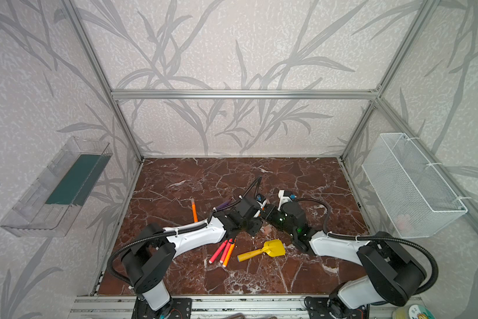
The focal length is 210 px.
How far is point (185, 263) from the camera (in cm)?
86.0
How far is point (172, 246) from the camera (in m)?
0.460
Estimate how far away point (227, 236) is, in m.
0.623
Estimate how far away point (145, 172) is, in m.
1.170
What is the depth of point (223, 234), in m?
0.605
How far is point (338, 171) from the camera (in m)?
1.181
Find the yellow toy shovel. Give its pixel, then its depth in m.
(274, 248), 0.898 m
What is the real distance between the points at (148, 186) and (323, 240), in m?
0.864
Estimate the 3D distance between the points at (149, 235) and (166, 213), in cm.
55.0
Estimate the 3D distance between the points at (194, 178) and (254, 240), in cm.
45.4
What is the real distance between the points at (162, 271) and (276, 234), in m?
0.586
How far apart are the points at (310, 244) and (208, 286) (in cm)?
42.0
